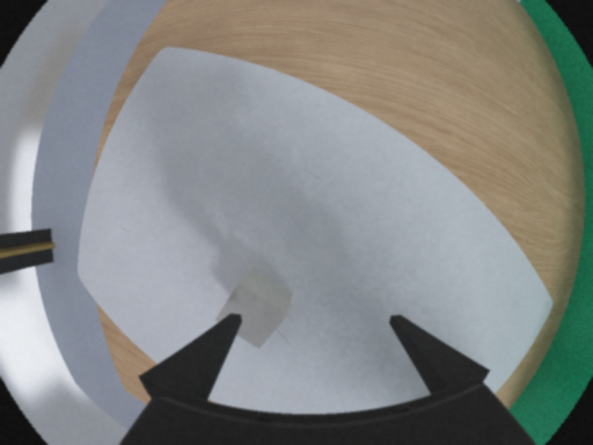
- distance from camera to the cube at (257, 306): 10.5 cm
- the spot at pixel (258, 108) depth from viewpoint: 13.0 cm
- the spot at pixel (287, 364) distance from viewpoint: 14.1 cm
